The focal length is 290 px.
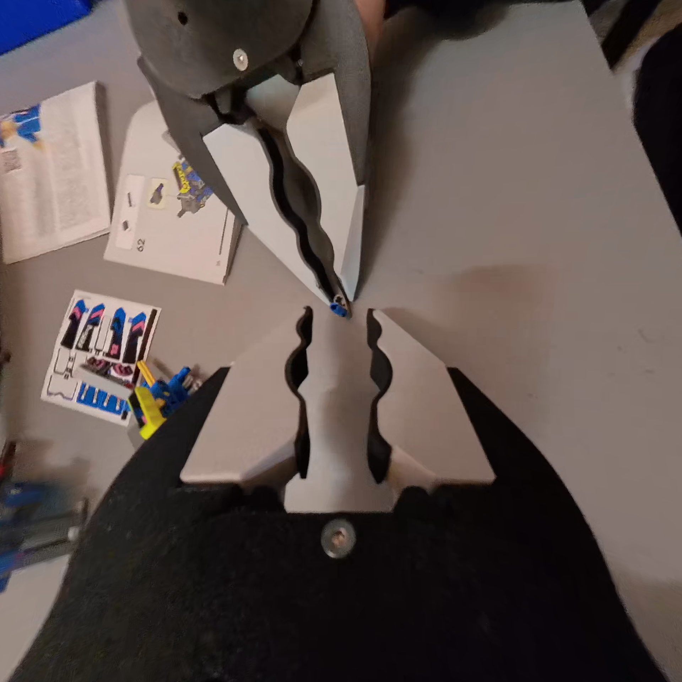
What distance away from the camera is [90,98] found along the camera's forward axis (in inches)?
9.03

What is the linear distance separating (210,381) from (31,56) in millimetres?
404

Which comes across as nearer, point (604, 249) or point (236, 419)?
point (236, 419)

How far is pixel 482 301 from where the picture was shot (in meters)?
0.17

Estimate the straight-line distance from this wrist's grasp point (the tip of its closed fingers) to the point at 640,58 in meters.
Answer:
0.29

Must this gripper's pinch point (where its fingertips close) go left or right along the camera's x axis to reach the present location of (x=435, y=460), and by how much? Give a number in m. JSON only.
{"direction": "right", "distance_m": 0.022}

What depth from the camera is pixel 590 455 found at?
14.7cm

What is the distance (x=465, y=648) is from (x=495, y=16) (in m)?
0.31

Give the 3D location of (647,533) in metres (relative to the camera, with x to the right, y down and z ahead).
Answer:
(0.148, 0.093, 0.139)

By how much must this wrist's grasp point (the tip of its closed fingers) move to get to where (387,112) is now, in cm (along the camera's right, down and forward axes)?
(3.2, -14.0, 4.1)

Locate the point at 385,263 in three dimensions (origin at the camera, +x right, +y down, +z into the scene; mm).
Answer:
(28, -49, 181)

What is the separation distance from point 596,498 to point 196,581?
18.6 centimetres

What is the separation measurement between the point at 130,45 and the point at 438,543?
0.40m

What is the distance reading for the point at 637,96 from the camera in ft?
0.61

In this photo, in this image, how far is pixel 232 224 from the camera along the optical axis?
7.66 inches

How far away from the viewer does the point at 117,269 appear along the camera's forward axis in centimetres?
21.6

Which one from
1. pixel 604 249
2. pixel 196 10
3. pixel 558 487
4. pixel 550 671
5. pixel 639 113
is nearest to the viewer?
pixel 550 671

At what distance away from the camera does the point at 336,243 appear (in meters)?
0.15

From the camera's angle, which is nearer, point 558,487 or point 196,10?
point 558,487

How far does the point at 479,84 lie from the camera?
184 mm

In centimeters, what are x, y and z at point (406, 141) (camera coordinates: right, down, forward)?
(4.3, -13.1, 18.8)

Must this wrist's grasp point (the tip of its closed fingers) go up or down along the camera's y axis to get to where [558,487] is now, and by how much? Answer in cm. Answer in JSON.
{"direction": "down", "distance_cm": 4.6}

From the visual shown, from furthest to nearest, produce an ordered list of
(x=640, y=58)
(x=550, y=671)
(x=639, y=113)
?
(x=640, y=58) > (x=639, y=113) > (x=550, y=671)

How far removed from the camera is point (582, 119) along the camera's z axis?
17.0 centimetres

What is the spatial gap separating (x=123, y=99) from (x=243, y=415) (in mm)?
311

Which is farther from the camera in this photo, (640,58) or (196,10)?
(640,58)

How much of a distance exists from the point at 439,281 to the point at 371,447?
12.5 cm
